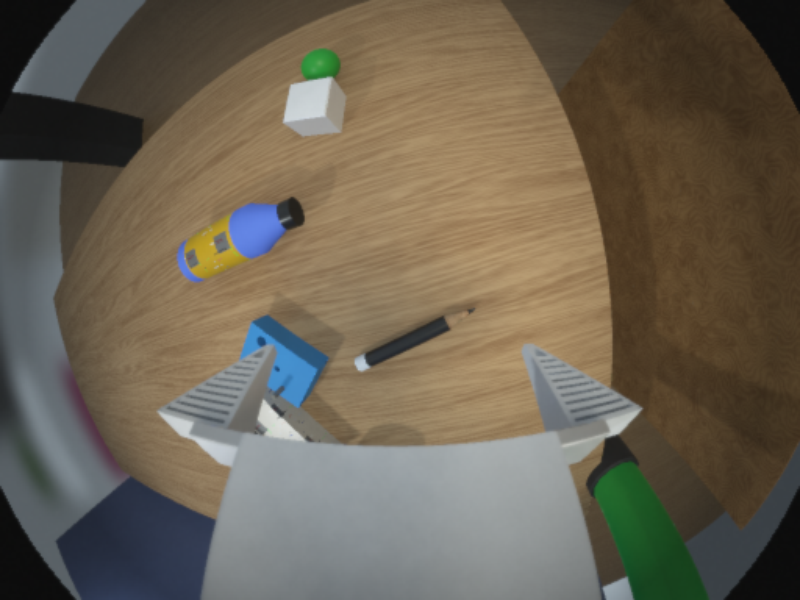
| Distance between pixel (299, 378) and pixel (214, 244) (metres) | 0.17 |
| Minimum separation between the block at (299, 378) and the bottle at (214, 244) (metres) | 0.06 |
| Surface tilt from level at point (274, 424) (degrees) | 1 |
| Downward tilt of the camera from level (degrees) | 76 |
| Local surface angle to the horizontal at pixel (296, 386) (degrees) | 1 |
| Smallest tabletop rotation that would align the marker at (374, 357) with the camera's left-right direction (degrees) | 29 |
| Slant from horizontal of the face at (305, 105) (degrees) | 0 |
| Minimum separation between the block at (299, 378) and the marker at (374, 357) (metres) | 0.03 |
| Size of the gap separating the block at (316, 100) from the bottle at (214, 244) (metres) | 0.07 |
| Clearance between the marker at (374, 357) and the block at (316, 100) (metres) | 0.21 |
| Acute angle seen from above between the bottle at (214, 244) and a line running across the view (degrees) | 15 |
